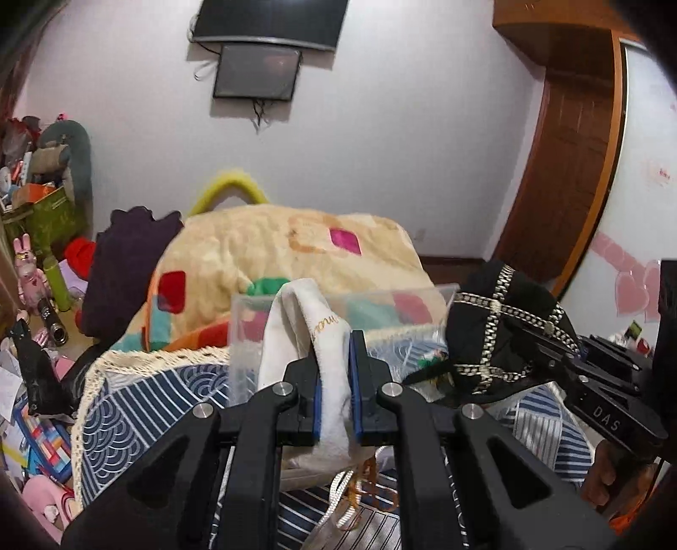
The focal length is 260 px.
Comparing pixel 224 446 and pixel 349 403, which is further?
pixel 349 403

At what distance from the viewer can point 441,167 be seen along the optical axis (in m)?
1.54

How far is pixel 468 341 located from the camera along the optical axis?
0.14m

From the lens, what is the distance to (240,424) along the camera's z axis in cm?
6.5

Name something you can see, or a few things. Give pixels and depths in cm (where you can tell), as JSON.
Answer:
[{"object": "clear plastic box", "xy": [338, 308]}, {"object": "white cloth pouch", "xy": [313, 334], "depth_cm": 11.0}, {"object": "wooden door", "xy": [562, 169]}]

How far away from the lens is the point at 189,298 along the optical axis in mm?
458

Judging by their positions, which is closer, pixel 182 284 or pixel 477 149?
pixel 182 284

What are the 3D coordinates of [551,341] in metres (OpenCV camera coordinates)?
(0.135, 0.043, 0.119)

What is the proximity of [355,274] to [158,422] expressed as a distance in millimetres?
488

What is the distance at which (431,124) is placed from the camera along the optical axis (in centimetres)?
134.8

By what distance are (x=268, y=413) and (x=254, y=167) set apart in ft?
4.52

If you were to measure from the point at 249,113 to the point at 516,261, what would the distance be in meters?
2.19

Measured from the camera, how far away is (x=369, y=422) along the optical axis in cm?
6.9

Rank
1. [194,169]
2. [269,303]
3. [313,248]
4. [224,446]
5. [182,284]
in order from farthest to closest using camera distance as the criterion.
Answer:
[194,169] > [313,248] > [182,284] > [269,303] > [224,446]

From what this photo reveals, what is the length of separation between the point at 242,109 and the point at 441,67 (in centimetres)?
119.2

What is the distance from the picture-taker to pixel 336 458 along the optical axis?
79mm

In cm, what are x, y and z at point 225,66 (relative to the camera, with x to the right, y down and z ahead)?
(-51.8, -94.8, 82.3)

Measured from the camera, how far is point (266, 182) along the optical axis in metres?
1.30
